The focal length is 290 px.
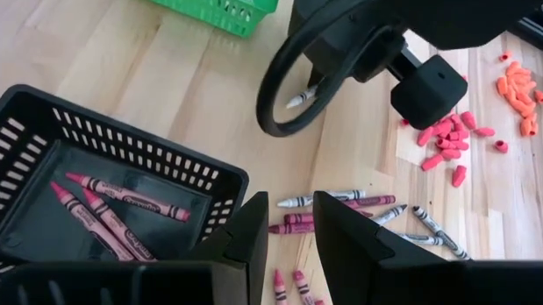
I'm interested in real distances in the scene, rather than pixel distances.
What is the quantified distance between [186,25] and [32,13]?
0.408 feet

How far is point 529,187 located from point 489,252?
0.129 metres

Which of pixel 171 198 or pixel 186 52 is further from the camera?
pixel 186 52

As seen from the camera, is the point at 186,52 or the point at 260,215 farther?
the point at 186,52

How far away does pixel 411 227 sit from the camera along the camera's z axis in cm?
29.7

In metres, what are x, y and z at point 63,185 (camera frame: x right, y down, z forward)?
(-0.151, 0.024, 0.201)

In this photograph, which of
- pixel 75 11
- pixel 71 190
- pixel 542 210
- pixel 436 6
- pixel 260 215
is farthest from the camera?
pixel 542 210

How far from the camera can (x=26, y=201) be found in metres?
0.191

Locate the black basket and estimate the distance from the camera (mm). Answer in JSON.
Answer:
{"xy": [40, 116], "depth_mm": 182}

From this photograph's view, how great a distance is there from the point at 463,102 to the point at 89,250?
45.2 cm

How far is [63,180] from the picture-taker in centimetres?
20.2

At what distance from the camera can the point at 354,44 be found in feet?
0.564

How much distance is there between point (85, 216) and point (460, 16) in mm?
245

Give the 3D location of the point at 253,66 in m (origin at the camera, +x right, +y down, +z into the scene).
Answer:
(-0.018, -0.088, 0.290)

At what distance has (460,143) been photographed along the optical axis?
34.3 cm

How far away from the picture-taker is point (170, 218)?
0.720 feet

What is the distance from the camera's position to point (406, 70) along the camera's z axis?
0.735ft

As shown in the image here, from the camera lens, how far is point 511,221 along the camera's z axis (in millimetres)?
349
